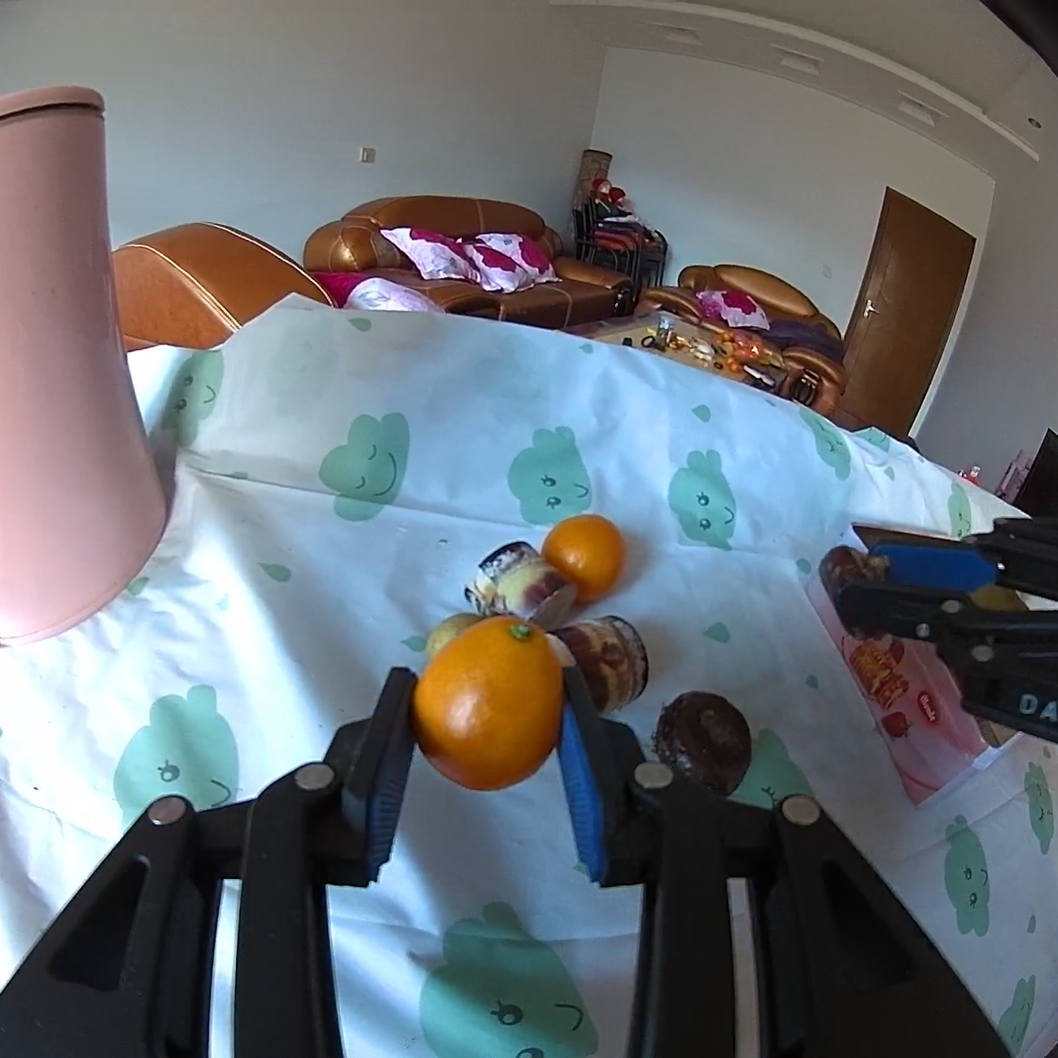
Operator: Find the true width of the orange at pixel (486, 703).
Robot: Roughly 31 millimetres
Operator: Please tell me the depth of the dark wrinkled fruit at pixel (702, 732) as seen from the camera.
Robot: Roughly 141 millimetres
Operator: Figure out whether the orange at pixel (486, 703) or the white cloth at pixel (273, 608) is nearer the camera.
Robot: The orange
